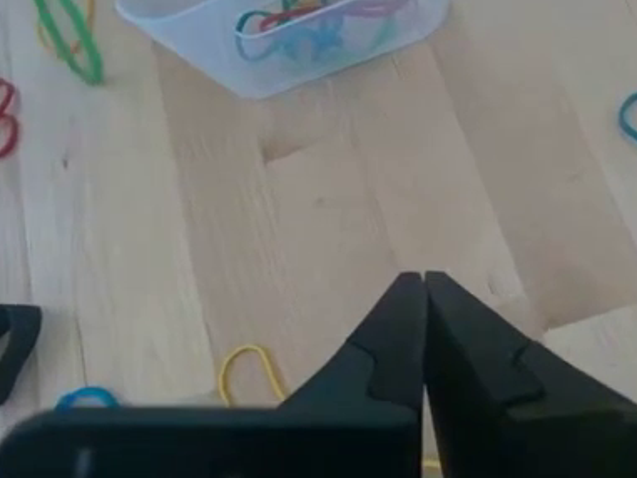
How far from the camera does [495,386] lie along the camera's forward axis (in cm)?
6.3

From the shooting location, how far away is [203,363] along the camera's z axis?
254 millimetres

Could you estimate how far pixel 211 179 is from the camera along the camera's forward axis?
0.276m

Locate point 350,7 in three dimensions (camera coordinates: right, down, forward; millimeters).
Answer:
(13, -94, 216)

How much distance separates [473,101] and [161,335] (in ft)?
0.598

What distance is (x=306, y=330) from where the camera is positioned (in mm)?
242

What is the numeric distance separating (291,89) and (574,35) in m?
0.136

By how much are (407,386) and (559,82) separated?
212 mm

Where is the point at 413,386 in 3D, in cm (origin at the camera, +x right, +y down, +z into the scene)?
(1.1, 1.7, 6.4)

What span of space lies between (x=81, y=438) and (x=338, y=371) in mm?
37

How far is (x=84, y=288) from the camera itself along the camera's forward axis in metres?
0.284

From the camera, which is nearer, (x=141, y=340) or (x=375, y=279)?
(x=375, y=279)

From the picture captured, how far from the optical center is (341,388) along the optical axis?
63 millimetres

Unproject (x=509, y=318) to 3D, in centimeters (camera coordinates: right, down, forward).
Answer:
(7.8, 3.2, 21.6)

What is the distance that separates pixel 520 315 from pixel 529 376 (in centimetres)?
16.1

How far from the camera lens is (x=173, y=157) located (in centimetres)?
28.6

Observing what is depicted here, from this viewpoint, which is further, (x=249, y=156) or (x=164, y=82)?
(x=164, y=82)

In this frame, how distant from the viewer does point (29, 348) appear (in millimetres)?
283

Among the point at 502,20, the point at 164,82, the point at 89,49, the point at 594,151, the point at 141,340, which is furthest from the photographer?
the point at 89,49

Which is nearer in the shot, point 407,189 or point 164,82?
point 407,189

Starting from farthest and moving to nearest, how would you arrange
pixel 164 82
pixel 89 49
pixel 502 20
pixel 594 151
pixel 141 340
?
1. pixel 89 49
2. pixel 164 82
3. pixel 141 340
4. pixel 502 20
5. pixel 594 151

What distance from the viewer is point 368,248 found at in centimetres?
24.1

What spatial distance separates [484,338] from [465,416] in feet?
0.036
